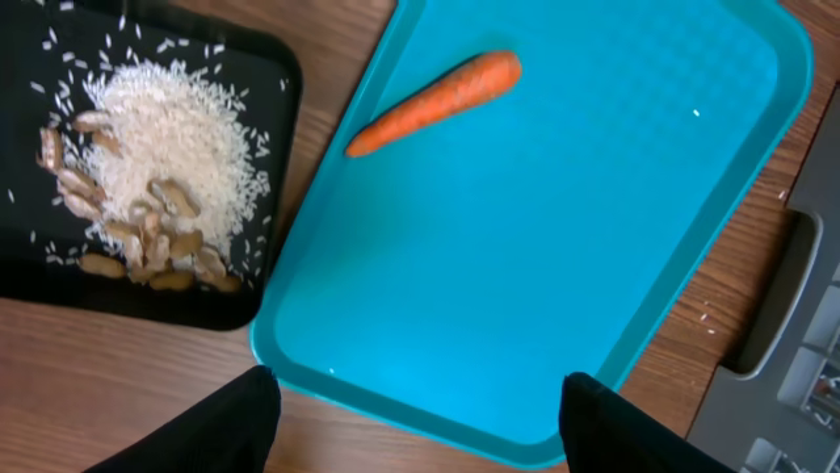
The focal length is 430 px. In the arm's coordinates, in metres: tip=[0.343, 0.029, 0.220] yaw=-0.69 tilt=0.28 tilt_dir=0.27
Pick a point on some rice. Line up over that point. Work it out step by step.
Rice: at (166, 138)
Where the gripper would land: (370, 214)
Gap right in the image ~ -0.128 m
Gap up in the image ~ 0.053 m
Image right, in the arm's axes = (cos(yaw), sin(yaw)) = (cos(-0.69), sin(-0.69)) = (0.771, -0.637)
Image up, in the arm's axes = (-sin(yaw), cos(yaw)) = (0.637, 0.771)
Move = gap right * image right + gap up * image up = -0.128 * (0.771, -0.637) + 0.053 * (0.637, 0.771) = (-0.065, 0.122) m
New position = tip + move = (0.343, 0.029) + (-0.065, 0.122) = (0.278, 0.151) m
Length of the move = sqrt((-0.065)**2 + 0.122**2) = 0.138 m
Lined up before moving (within 0.02 m)? 0.138 >= 0.02, so no
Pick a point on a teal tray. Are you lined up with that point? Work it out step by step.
Teal tray: at (526, 263)
Where the gripper would land: (370, 214)
Gap right in the image ~ 0.123 m
Gap up in the image ~ -0.041 m
Image right, in the arm's axes = (cos(yaw), sin(yaw)) = (cos(-0.69), sin(-0.69)) = (0.771, -0.637)
Image up, in the arm's axes = (-sin(yaw), cos(yaw)) = (0.637, 0.771)
Move = gap right * image right + gap up * image up = 0.123 * (0.771, -0.637) + (-0.041) * (0.637, 0.771) = (0.069, -0.110) m
New position = tip + move = (0.343, 0.029) + (0.069, -0.110) = (0.412, -0.081) m
Length of the move = sqrt(0.069**2 + (-0.110)**2) = 0.130 m
Lined up (within 0.02 m)? 0.130 >= 0.02, so no
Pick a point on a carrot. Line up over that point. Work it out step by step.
Carrot: at (433, 97)
Where the gripper would land: (370, 214)
Gap right in the image ~ 0.041 m
Gap up in the image ~ 0.081 m
Image right, in the arm's axes = (cos(yaw), sin(yaw)) = (cos(-0.69), sin(-0.69)) = (0.771, -0.637)
Image up, in the arm's axes = (-sin(yaw), cos(yaw)) = (0.637, 0.771)
Move = gap right * image right + gap up * image up = 0.041 * (0.771, -0.637) + 0.081 * (0.637, 0.771) = (0.083, 0.036) m
New position = tip + move = (0.343, 0.029) + (0.083, 0.036) = (0.426, 0.065) m
Length of the move = sqrt(0.083**2 + 0.036**2) = 0.090 m
Lined up before moving (within 0.02 m)? 0.090 >= 0.02, so no
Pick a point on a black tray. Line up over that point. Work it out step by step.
Black tray: at (32, 263)
Where the gripper would land: (370, 214)
Gap right in the image ~ -0.225 m
Gap up in the image ~ -0.029 m
Image right, in the arm's axes = (cos(yaw), sin(yaw)) = (cos(-0.69), sin(-0.69)) = (0.771, -0.637)
Image up, in the arm's axes = (-sin(yaw), cos(yaw)) = (0.637, 0.771)
Move = gap right * image right + gap up * image up = -0.225 * (0.771, -0.637) + (-0.029) * (0.637, 0.771) = (-0.192, 0.121) m
New position = tip + move = (0.343, 0.029) + (-0.192, 0.121) = (0.151, 0.150) m
Length of the move = sqrt((-0.192)**2 + 0.121**2) = 0.227 m
Lined up before moving (within 0.02 m)? 0.227 >= 0.02, so no
